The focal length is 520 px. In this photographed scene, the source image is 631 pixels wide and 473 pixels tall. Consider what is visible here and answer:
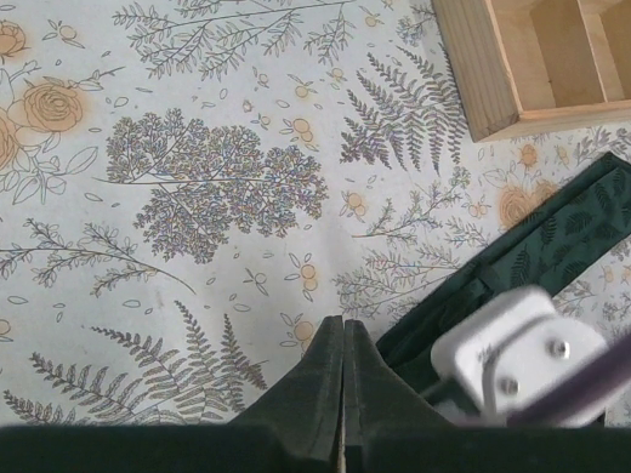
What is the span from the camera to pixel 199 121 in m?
0.317

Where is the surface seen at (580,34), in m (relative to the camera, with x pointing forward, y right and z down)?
(0.427, 0.222, -0.169)

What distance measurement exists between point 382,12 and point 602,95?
0.195 m

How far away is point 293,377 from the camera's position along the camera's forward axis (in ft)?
0.324

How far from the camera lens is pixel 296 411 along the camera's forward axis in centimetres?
8.2

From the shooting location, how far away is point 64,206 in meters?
0.277

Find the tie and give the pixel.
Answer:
[579,215]

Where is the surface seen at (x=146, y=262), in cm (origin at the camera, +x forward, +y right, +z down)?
(28.8, -9.1, 1.4)

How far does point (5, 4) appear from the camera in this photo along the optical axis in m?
0.285

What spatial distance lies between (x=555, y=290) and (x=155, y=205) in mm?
317

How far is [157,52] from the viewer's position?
0.314 m

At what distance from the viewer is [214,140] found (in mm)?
318

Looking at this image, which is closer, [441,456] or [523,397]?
[441,456]

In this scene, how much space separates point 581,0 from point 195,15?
1.159 ft

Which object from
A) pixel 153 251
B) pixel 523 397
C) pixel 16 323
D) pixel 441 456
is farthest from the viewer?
pixel 153 251

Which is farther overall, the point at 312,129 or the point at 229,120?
the point at 312,129

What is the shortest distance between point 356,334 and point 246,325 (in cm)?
18.6

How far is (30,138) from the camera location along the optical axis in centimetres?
27.6
